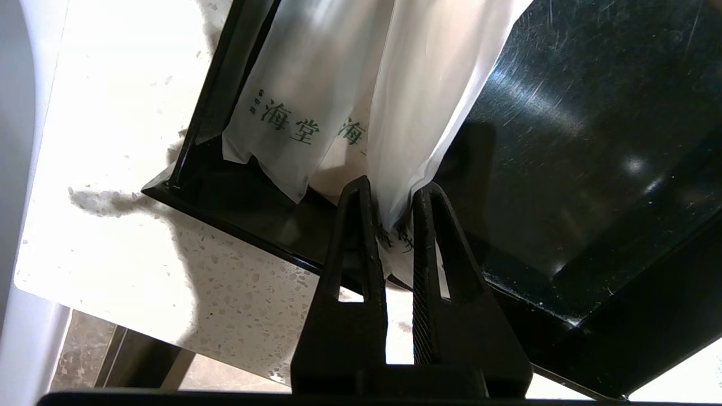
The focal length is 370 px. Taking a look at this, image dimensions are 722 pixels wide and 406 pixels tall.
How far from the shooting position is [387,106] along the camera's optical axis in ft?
0.37

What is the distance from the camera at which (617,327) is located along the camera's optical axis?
6.85 inches

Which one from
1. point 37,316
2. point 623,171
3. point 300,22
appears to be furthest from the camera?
point 37,316

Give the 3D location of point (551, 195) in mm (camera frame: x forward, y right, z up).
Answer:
(165, 84, 4)

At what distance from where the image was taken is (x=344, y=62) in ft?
0.43

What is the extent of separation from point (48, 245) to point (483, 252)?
207mm

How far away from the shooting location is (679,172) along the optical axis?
15.4 centimetres

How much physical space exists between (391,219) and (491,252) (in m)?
0.07

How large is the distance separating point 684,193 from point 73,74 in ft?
0.82

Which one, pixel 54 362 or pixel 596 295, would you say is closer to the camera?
pixel 596 295

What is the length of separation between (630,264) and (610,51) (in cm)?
9.9

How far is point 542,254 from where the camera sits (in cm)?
17.6

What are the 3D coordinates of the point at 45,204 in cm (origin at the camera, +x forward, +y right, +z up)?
(16.4, -14.2, 0.0)

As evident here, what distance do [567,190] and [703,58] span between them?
64 mm

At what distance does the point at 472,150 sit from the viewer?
0.15m

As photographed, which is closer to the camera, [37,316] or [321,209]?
[321,209]

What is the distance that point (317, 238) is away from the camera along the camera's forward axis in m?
0.13

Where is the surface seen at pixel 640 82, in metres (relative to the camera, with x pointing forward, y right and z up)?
(0.140, 0.105, 0.047)

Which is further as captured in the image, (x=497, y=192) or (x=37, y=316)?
(x=37, y=316)

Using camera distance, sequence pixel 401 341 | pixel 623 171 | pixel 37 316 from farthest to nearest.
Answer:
pixel 37 316 → pixel 401 341 → pixel 623 171

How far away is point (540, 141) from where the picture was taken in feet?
0.50

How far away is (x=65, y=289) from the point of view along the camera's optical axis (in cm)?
18.6

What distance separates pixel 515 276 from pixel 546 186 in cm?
4.8
